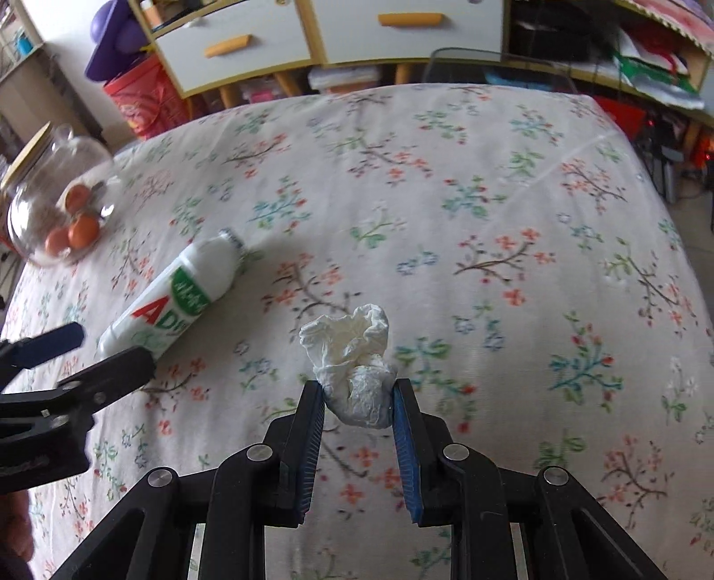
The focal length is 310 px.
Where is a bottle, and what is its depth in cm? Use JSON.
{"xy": [178, 294], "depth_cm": 15.9}
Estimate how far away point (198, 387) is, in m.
0.167
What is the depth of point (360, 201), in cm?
20.2
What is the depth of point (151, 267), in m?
0.228
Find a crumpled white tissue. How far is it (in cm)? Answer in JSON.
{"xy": [354, 365], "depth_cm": 11.9}
